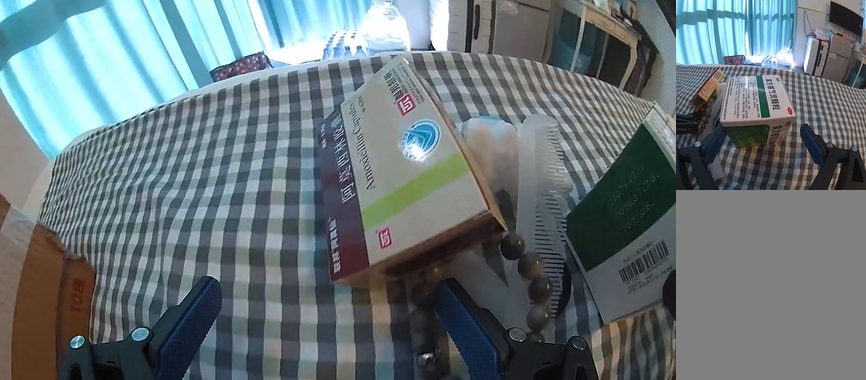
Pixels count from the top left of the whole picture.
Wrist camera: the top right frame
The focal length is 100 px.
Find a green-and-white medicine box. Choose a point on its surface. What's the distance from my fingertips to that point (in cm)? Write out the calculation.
Where the fingertips would meet: at (764, 123), depth: about 12.9 cm
Green-and-white medicine box: at (758, 100), depth: about 10.7 cm
Forward = object depth - fingertip depth = 10.7 - 12.9 = -2.2 cm
Right of the fingertips: about -0.8 cm
Down from the fingertips: about -3.2 cm
Total distance = sqrt(forward^2 + right^2 + down^2) = sqrt((-2.2)^2 + (-0.8)^2 + (-3.2)^2) = 4.0 cm
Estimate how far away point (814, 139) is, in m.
0.077
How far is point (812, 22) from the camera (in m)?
1.146
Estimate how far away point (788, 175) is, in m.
0.106
